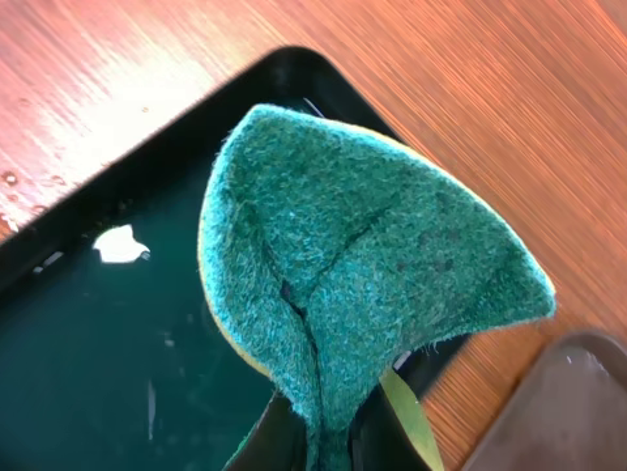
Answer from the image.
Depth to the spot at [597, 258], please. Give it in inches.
12.1
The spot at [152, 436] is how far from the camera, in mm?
214
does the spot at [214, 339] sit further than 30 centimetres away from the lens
nope
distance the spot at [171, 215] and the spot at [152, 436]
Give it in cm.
11.5
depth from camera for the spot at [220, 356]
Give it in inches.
9.0
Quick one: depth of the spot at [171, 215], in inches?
9.4
